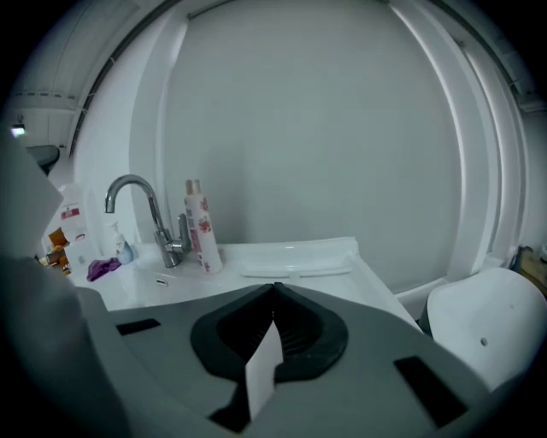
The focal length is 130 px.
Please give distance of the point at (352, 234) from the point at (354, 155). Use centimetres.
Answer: 27.2
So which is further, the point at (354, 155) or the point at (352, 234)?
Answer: point at (352, 234)
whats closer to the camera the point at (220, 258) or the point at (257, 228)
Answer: point at (220, 258)
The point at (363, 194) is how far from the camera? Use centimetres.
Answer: 38.2
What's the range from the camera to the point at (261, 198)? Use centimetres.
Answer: 43.6
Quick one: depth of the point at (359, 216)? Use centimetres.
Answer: 40.0
